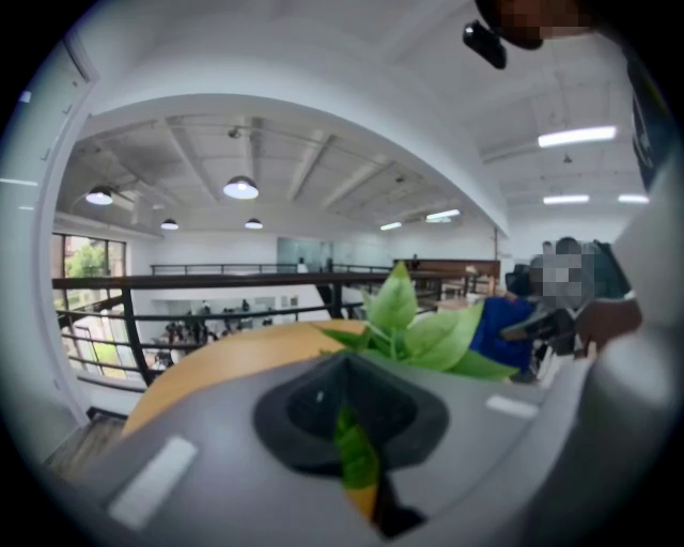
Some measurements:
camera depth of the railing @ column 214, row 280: 0.73 m
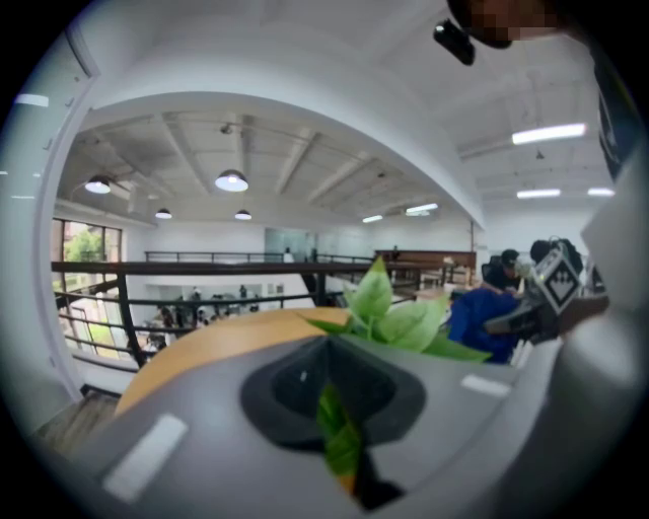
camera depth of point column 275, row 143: 3.03 m
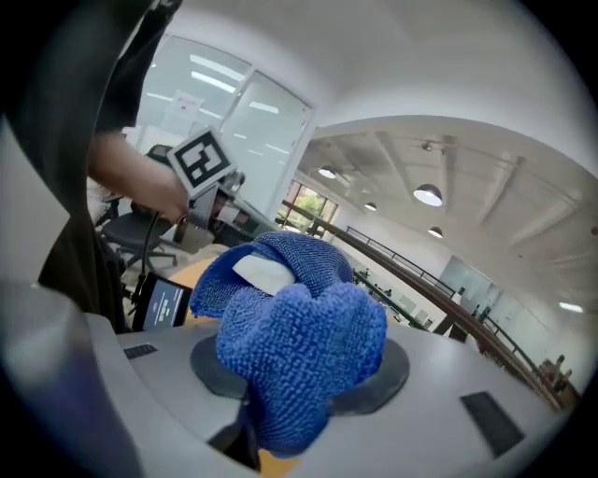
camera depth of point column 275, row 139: 1.56 m
